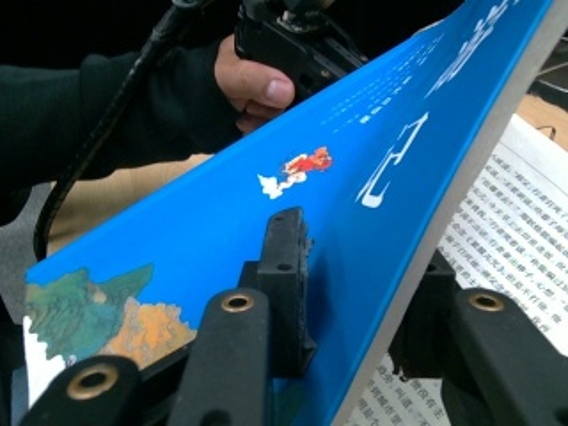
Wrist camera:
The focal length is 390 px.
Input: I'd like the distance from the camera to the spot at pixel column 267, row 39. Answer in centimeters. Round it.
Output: 24 centimeters.
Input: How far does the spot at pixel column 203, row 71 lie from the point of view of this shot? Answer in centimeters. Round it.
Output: 27 centimeters.
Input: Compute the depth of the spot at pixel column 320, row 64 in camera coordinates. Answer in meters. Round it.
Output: 0.24 meters.
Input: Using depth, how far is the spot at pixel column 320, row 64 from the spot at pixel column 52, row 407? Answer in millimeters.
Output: 230 millimeters.
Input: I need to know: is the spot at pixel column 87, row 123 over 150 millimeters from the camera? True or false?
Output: True.
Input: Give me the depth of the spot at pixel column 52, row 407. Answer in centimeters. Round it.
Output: 6 centimeters.
